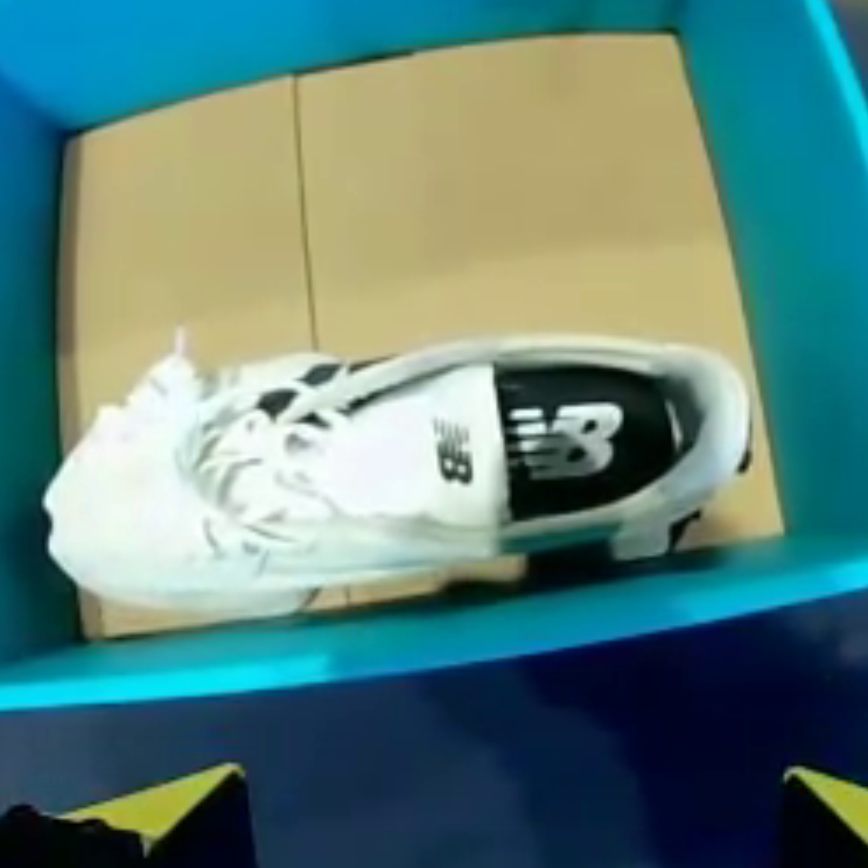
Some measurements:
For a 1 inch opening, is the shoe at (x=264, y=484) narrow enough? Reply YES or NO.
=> NO
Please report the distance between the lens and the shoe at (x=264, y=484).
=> ~246 millimetres
